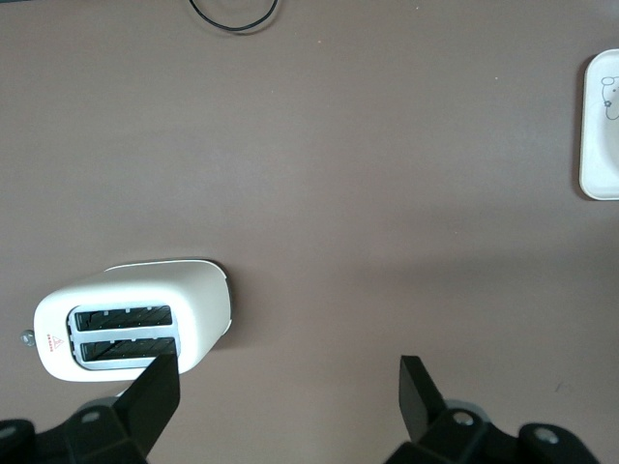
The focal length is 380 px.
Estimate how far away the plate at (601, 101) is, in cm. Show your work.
True size ≈ 21.5 cm
Edge pixels: (599, 54), (599, 199)
Apparent size = 199 − 54 = 145 px
Distance from the camera = focal length × true size / apparent size = 380 × 21.5 / 145 = 56.3 cm
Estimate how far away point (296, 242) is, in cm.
61.1
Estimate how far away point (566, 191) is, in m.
0.583
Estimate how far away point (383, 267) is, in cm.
60.9
